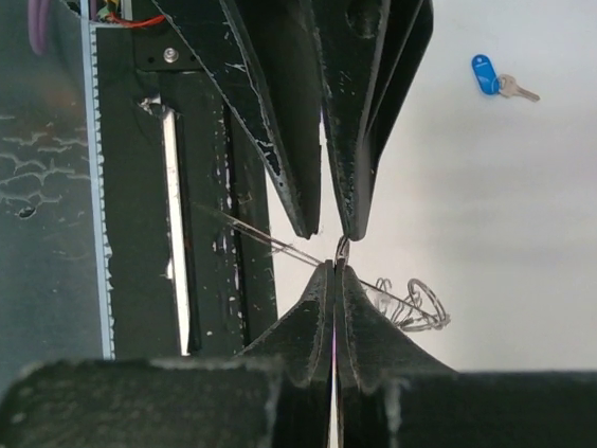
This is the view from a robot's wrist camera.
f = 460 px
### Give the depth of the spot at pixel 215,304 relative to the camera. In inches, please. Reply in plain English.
The distance from the camera to the spot at pixel 215,304 is 17.8 inches.

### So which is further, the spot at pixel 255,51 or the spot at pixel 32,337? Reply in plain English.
Of the spot at pixel 255,51 and the spot at pixel 32,337, the one with the larger depth is the spot at pixel 32,337.

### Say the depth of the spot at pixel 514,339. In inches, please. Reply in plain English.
The depth of the spot at pixel 514,339 is 18.7 inches.

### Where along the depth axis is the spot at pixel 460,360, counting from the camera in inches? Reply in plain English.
The spot at pixel 460,360 has a depth from the camera of 18.5 inches.

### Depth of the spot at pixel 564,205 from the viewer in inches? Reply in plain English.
The estimated depth of the spot at pixel 564,205 from the camera is 19.3 inches.

